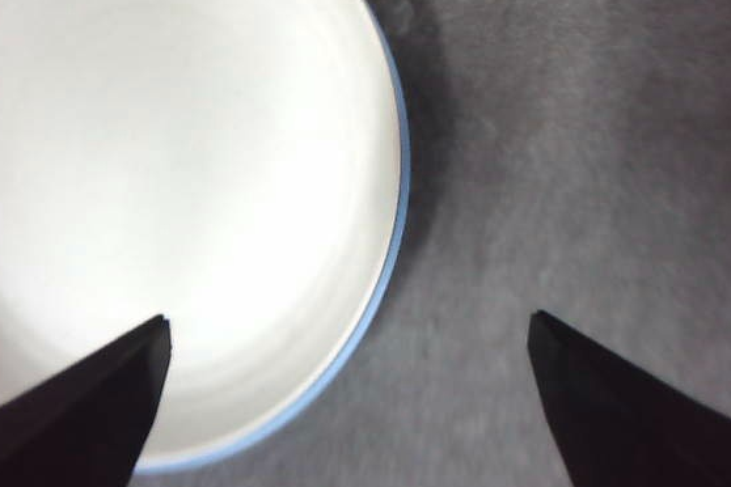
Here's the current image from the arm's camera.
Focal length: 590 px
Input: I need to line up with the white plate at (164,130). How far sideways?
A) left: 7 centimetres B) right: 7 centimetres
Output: A
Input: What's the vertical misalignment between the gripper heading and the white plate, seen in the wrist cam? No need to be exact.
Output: Up: 1 centimetre
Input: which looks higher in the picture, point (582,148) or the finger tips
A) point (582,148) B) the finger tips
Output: A
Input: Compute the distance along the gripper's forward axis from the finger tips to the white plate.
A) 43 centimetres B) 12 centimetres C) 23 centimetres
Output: B
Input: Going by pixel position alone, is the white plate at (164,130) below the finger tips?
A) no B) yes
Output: A
